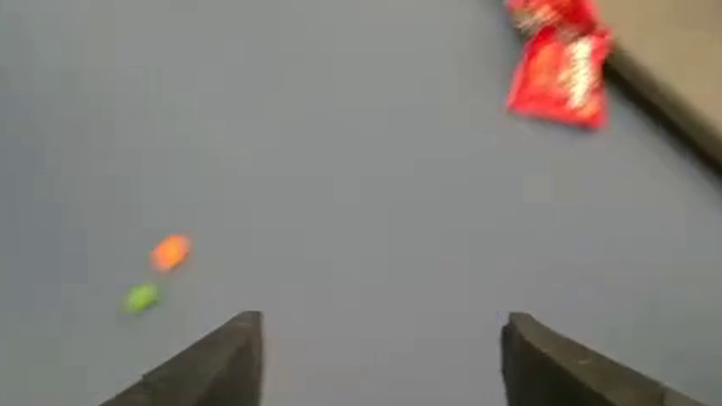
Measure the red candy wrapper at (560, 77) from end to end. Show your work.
Real size ~ 6.4 cm
Edge pixels: (515, 74), (601, 80)
Size in pixels = sqrt((601 - 515)**2 + (80 - 74)**2) = 86 px
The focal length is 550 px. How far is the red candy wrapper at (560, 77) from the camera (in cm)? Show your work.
Distance from the camera = focal length * real size / size in pixels = 550 * 6.4 / 86 = 40.9 cm
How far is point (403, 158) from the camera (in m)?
0.38
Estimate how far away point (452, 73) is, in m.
0.42
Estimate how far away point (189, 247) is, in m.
0.33
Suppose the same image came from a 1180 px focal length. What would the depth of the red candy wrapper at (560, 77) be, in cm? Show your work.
Distance from the camera = focal length * real size / size in pixels = 1180 * 6.4 / 86 = 87.8 cm
